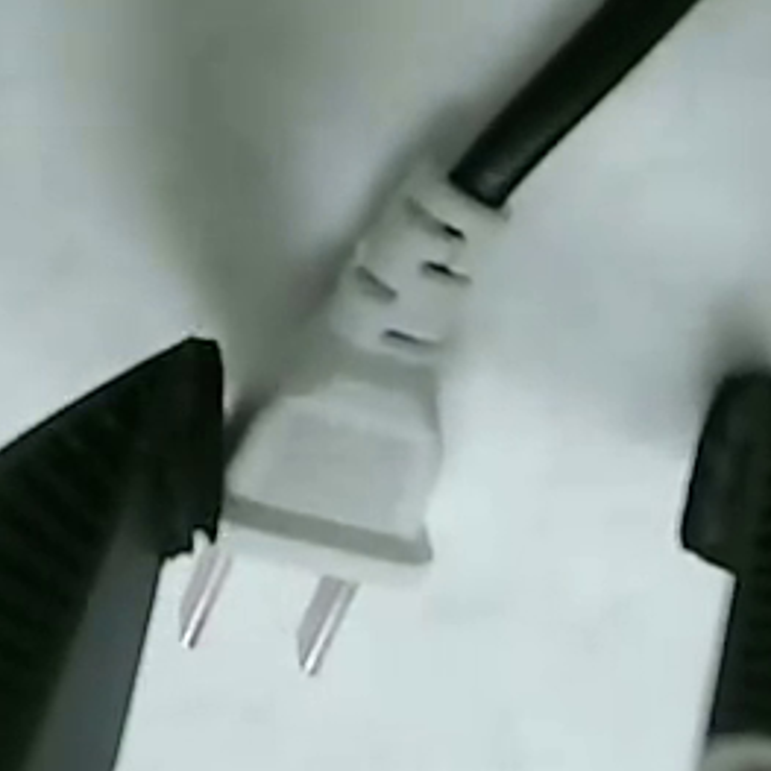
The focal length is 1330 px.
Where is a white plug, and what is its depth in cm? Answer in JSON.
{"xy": [338, 461], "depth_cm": 12.9}
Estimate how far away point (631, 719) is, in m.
0.147
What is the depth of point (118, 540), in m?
0.108
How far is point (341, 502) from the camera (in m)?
0.130
